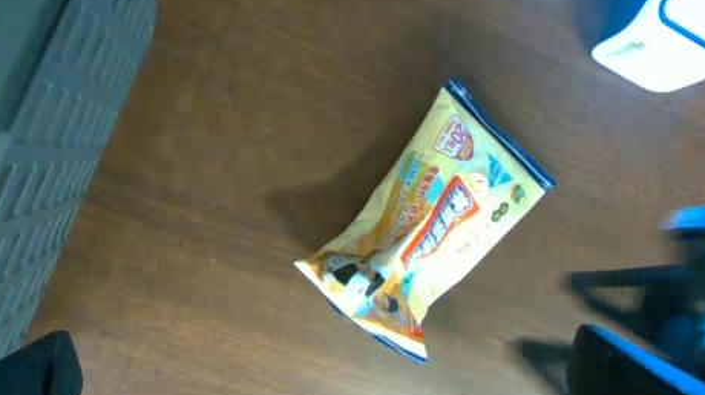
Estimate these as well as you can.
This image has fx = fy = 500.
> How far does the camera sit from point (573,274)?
Close to 48.4 centimeters.
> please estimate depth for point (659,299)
Roughly 34.2 centimeters from the viewpoint.
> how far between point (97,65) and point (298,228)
About 22.0 centimeters apart.
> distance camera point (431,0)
It's roughly 44.5 centimeters from the lens.
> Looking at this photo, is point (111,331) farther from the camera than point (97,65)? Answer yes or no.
yes
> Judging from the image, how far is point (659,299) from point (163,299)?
Close to 37.0 centimeters.
